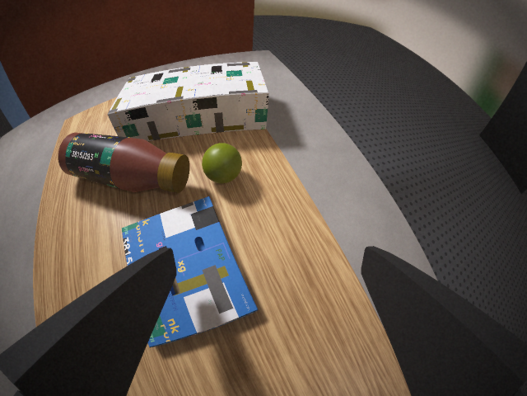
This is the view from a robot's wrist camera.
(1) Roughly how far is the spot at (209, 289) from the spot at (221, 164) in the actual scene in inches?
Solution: 3.5 inches
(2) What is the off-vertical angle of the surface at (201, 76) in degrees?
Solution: 90°
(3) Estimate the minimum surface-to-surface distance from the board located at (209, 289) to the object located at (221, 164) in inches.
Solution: 0.5 inches
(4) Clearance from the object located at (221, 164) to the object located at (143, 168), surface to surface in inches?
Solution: 0.4 inches
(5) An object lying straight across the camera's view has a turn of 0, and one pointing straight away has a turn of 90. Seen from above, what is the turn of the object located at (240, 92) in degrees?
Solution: 9°
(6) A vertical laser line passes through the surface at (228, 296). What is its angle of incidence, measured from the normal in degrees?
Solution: 0°
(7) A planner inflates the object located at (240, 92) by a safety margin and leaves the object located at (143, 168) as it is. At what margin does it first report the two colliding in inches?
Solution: 0.6 inches
